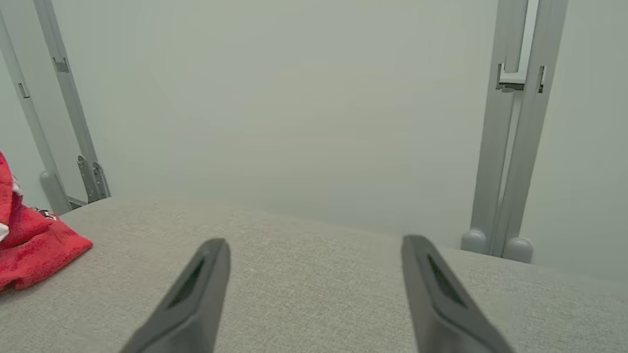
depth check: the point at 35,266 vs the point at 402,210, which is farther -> point at 402,210
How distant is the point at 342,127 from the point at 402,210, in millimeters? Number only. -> 179
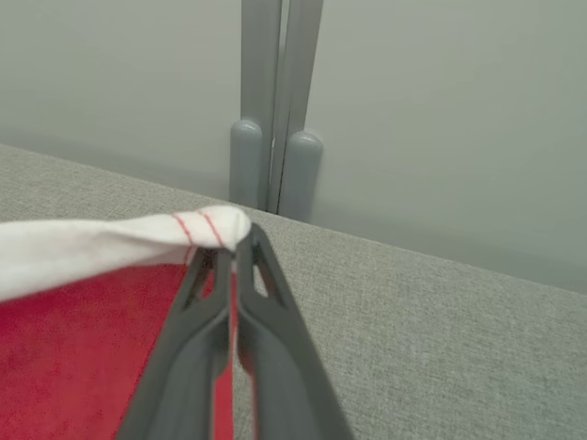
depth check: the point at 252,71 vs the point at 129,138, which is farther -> point at 129,138
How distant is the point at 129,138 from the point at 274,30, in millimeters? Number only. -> 245
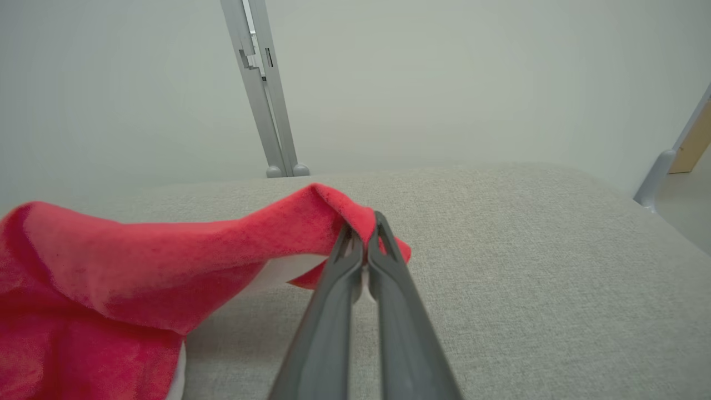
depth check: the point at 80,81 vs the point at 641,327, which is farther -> point at 80,81
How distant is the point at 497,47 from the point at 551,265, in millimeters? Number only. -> 485
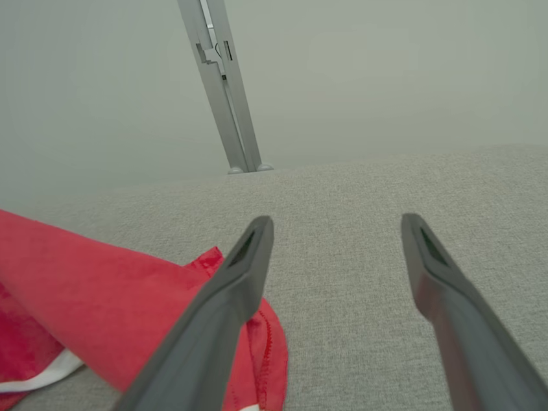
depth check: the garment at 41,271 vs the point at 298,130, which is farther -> point at 298,130
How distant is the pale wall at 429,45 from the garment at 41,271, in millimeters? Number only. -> 655
